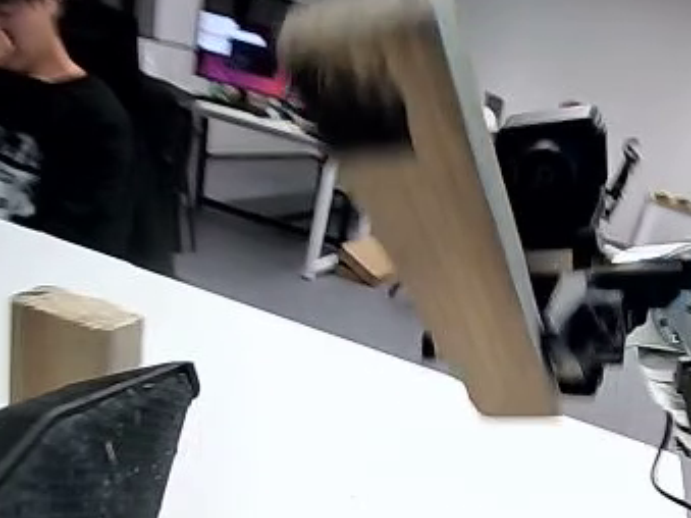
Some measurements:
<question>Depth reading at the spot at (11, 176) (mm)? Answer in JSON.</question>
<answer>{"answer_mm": 1135}</answer>
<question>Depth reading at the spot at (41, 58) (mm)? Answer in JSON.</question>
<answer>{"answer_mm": 1139}</answer>
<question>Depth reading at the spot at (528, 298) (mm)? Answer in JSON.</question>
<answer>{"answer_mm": 204}</answer>
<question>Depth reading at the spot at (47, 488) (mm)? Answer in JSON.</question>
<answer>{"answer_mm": 63}</answer>
